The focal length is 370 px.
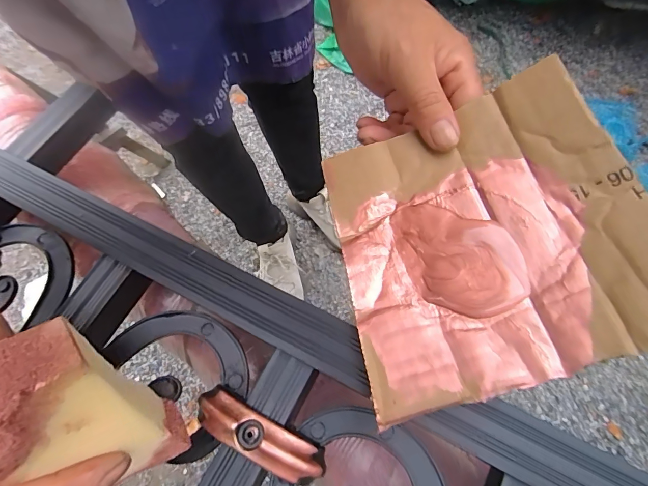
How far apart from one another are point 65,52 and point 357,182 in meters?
0.351

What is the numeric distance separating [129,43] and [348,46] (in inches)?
9.30

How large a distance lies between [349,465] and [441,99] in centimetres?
23.2

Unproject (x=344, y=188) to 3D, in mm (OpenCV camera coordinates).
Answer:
(13, -33, 224)

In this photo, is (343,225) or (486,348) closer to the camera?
(486,348)

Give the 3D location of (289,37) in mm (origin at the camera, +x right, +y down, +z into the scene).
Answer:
(-42, -263, 482)

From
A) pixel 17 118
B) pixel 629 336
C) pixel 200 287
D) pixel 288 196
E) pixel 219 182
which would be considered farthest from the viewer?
pixel 288 196

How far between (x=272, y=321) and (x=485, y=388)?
122 mm

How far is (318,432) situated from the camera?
21.0 cm

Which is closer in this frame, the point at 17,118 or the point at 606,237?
the point at 606,237

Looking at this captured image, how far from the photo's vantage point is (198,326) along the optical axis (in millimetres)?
246

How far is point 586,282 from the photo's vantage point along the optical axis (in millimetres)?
168

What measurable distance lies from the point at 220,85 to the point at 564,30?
104.5 centimetres

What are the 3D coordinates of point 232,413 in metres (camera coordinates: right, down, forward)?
(-0.047, 0.090, 0.201)

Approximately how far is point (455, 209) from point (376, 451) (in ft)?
0.522

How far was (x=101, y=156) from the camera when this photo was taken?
0.359 metres

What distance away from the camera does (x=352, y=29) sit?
22.7 cm

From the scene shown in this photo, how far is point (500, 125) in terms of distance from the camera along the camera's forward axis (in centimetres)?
20.6

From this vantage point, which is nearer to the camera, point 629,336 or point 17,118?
point 629,336

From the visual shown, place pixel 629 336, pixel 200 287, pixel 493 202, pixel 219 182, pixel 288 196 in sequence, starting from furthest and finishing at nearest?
pixel 288 196 → pixel 219 182 → pixel 200 287 → pixel 493 202 → pixel 629 336

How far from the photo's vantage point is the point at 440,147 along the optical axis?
21.2cm

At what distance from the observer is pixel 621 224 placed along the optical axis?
165mm

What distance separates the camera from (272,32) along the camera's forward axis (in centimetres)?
46.7
